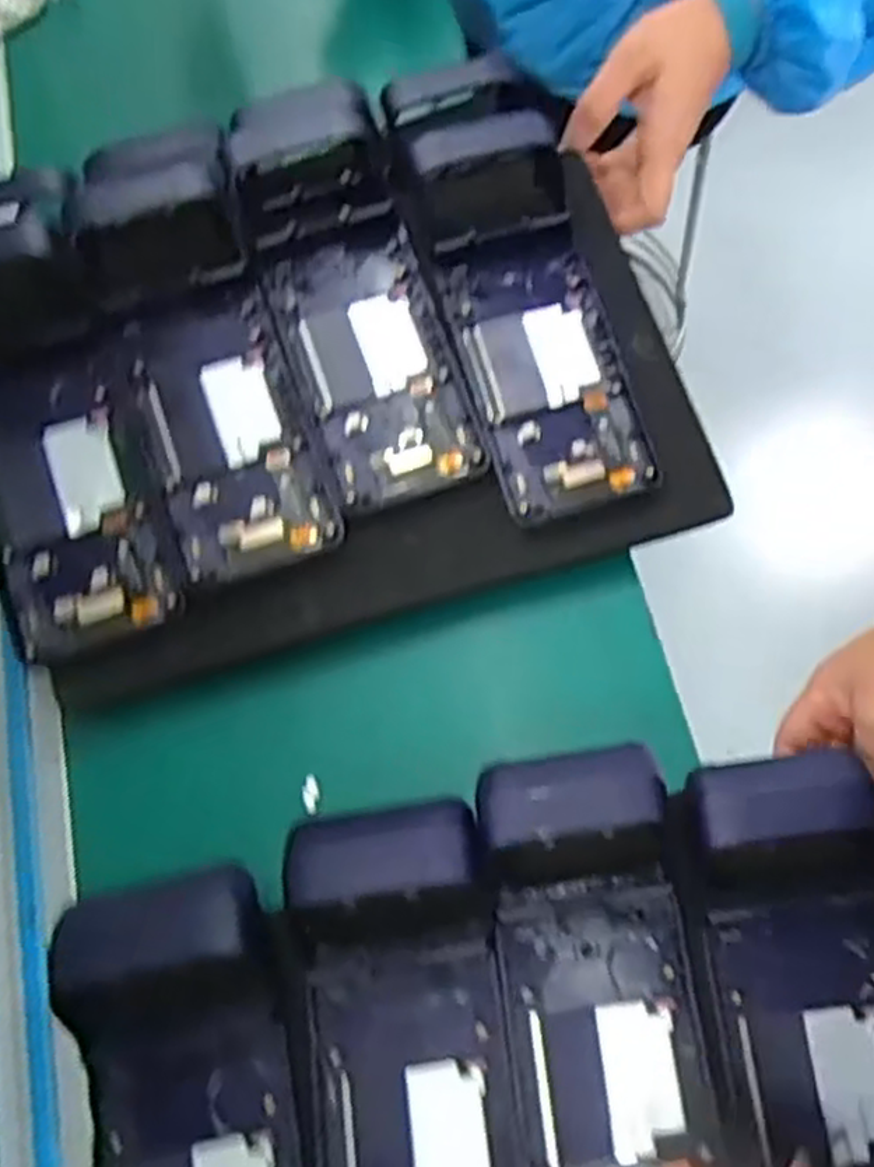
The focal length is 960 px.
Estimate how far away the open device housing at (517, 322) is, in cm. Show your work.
Edge pixels: (449, 68), (583, 513)
Physical span ≈ 24.2 cm
Span in pixels = sqrt((583 - 449)^2 + (513 - 68)^2) = 465 px
Depth = focal length * physical span / span in pixels = 960 * 24.2 / 465 = 50.0 cm
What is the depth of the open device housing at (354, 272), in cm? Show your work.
Edge pixels: (280, 93), (417, 499)
Physical span ≈ 22.3 cm
Span in pixels = sqrt((417 - 280)^2 + (499 - 93)^2) = 428 px
Depth = focal length * physical span / span in pixels = 960 * 22.3 / 428 = 50.0 cm
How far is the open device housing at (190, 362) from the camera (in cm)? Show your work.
Edge pixels: (132, 137), (272, 572)
Physical span ≈ 22.9 cm
Span in pixels = sqrt((272 - 132)^2 + (572 - 137)^2) = 457 px
Depth = focal length * physical span / span in pixels = 960 * 22.9 / 457 = 48.1 cm
